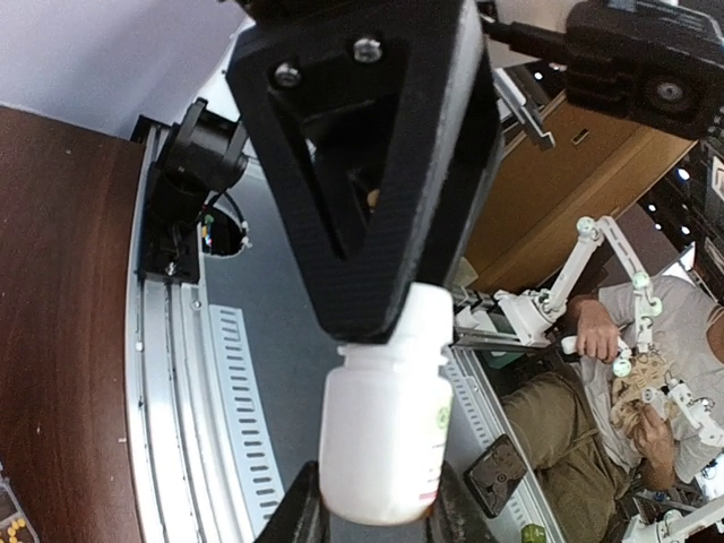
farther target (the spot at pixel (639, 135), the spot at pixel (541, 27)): the spot at pixel (639, 135)
